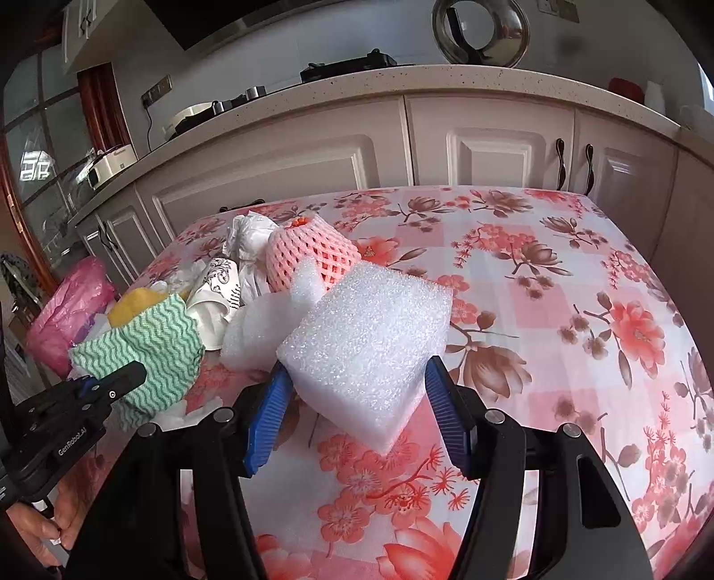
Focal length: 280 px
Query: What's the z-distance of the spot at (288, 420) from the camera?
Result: 16.5 cm
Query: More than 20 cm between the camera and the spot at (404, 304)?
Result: No
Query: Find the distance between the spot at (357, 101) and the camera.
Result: 35.8 cm
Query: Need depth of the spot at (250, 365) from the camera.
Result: 19.2 cm
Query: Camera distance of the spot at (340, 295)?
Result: 12.1 cm
